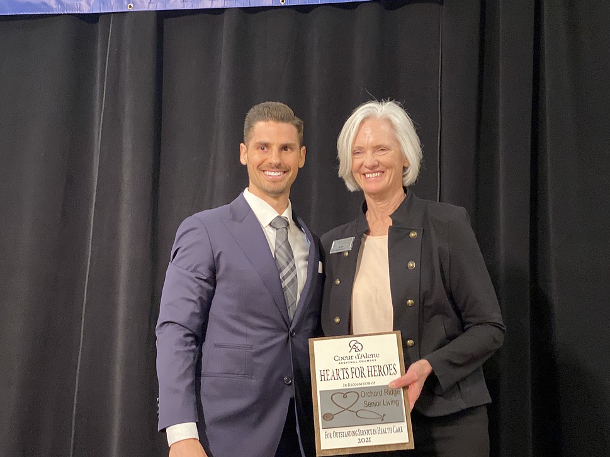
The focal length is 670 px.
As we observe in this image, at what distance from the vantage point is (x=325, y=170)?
273 centimetres

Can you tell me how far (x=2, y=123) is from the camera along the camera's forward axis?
10.1 ft

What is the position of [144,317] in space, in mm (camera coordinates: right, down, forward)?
(-664, 368, 2773)

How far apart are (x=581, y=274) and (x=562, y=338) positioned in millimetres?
248

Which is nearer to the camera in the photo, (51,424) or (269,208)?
(269,208)

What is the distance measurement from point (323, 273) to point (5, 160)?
178cm

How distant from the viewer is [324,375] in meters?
1.76

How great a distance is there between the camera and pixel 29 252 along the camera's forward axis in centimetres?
295

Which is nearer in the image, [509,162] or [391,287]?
[391,287]

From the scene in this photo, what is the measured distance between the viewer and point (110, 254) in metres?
2.86

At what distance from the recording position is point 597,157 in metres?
2.53

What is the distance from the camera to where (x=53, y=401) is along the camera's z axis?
9.46 feet

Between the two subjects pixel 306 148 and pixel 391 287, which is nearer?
pixel 391 287

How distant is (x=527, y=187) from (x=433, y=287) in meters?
0.84

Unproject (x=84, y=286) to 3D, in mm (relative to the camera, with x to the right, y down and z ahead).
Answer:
(-970, 253, 2941)

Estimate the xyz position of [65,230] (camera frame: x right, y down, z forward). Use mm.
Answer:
(-1067, 10, 2987)

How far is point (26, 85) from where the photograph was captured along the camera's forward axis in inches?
121

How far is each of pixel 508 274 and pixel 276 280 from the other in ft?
3.35

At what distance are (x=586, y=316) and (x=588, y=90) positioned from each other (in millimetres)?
860

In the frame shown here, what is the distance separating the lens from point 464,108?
261cm

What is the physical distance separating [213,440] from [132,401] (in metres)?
0.99
